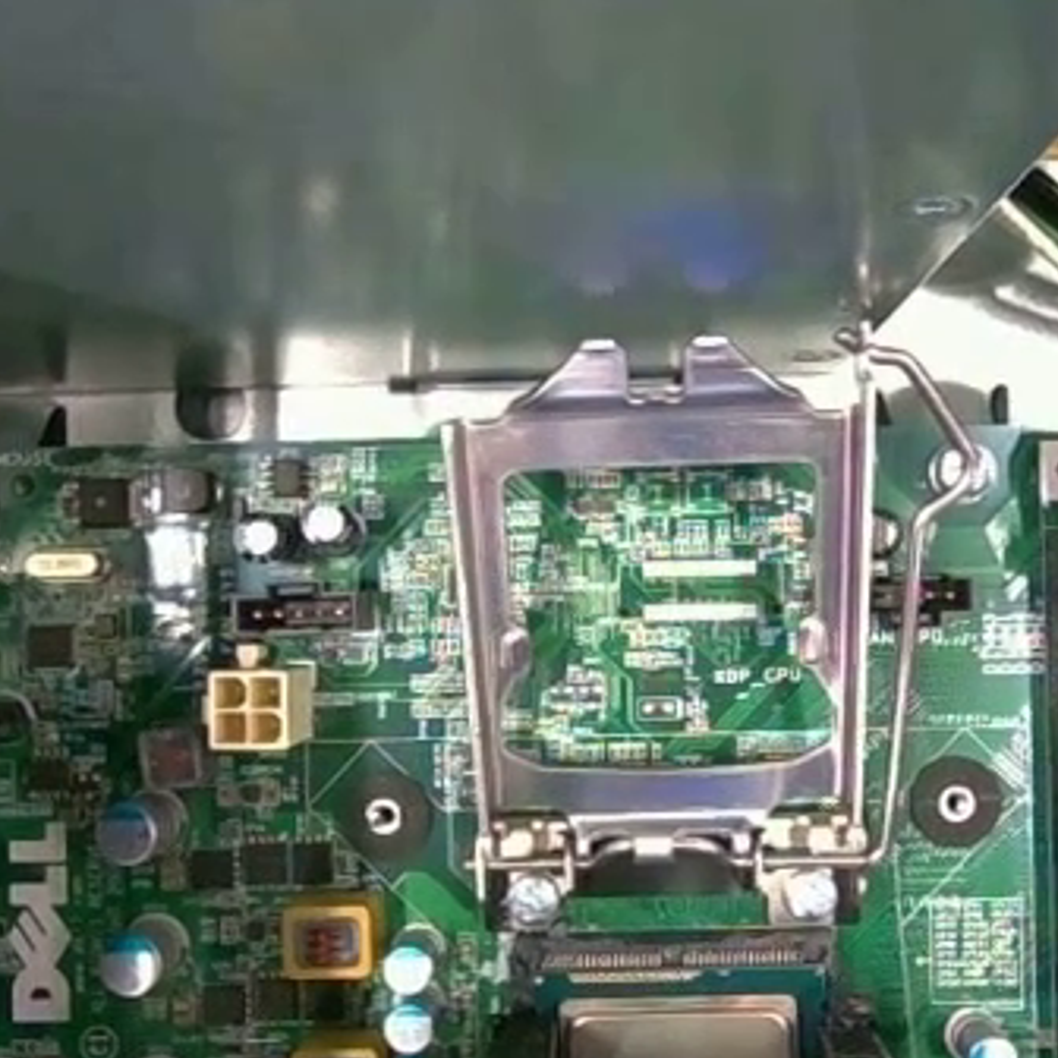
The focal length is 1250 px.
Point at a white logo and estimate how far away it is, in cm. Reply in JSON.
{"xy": [39, 939], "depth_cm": 16.4}
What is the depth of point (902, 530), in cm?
16.1
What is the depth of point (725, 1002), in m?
0.16
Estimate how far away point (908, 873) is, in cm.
16.3
